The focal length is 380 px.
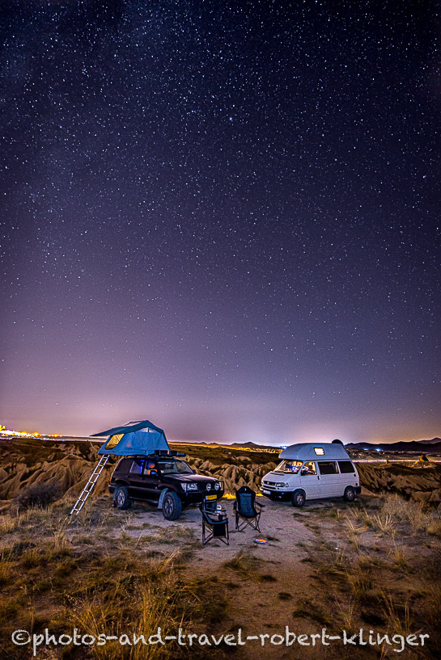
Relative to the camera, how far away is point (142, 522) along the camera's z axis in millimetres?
11062

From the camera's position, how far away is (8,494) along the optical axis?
19.5 m

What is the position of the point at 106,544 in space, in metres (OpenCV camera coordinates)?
(-2.51, 4.74, 8.27)

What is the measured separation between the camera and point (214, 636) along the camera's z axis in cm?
431

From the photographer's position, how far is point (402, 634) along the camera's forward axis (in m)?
4.38

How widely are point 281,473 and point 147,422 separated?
5620 mm

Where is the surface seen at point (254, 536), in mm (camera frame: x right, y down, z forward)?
(860, 5244, 9500)

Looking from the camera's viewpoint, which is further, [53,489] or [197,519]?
[53,489]

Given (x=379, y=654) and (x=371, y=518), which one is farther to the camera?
(x=371, y=518)

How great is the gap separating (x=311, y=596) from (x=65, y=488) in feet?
54.8

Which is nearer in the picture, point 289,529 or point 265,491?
point 289,529

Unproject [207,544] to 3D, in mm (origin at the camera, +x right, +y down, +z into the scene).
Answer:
(-298, 4937, 8641)

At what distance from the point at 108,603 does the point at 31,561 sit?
270 cm

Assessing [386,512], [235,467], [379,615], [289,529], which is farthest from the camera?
[235,467]

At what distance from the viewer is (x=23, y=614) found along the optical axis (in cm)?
474

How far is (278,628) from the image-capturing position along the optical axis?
14.8 feet

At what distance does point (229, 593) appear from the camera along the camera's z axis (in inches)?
220

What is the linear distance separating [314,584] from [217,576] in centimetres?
159

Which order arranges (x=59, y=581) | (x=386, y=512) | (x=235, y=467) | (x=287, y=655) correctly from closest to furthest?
(x=287, y=655) < (x=59, y=581) < (x=386, y=512) < (x=235, y=467)

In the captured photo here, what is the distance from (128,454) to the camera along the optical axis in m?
14.5

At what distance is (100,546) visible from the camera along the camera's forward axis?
8.09 meters

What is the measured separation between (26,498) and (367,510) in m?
12.7

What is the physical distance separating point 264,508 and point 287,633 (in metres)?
9.77
